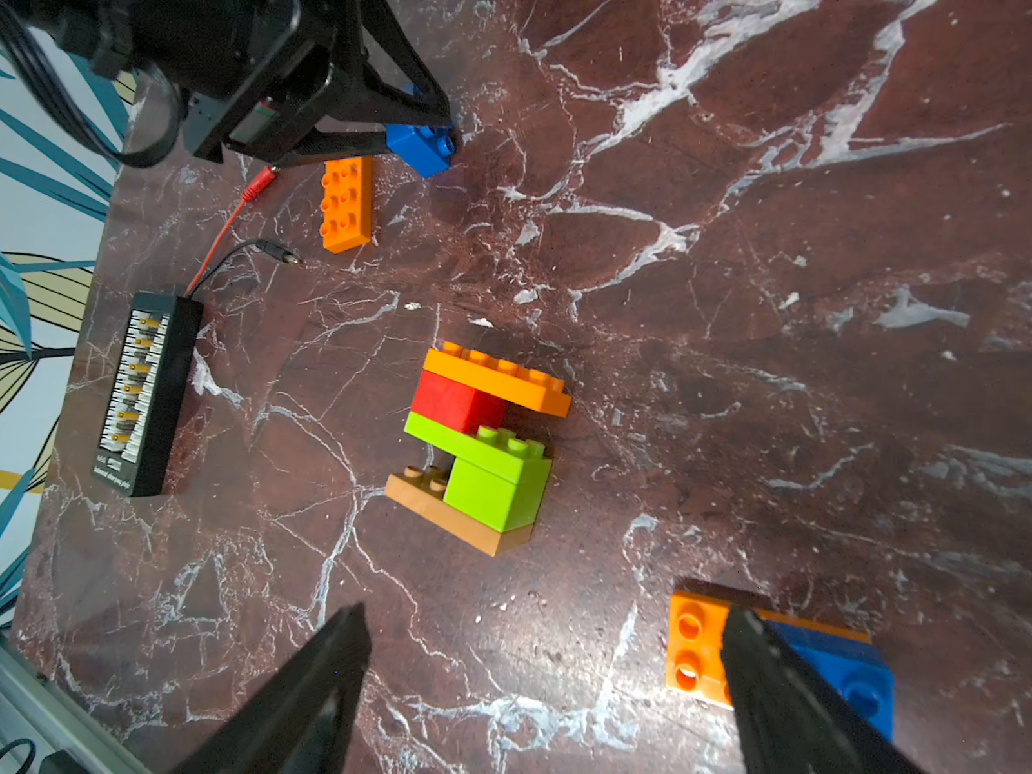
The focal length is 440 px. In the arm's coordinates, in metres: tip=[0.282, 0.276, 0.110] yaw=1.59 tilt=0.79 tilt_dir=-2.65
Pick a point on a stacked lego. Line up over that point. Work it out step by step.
Stacked lego: pixel (480, 449)
Spot straight below the gripper: (639, 561)
Error right in the picture ≈ -0.058 m
Error up in the picture ≈ 0.042 m
Picture right, in the arm's axes = (cos(yaw), sin(yaw)) = (cos(1.59), sin(1.59)) = (-0.019, 1.000)
Picture up, in the arm's axes = (-sin(yaw), cos(yaw)) = (-1.000, -0.019)
Move = error right × picture right + error up × picture up = -0.058 × (-0.019, 1.000) + 0.042 × (-1.000, -0.019) = (-0.041, -0.059) m
New position = tip + move = (0.282, 0.276) + (-0.041, -0.059) = (0.241, 0.217) m
Length of the move = √((-0.041)² + (-0.059)²) = 0.072 m
Lined up before moving (within 0.02 m)? 0.072 ≥ 0.02, so no
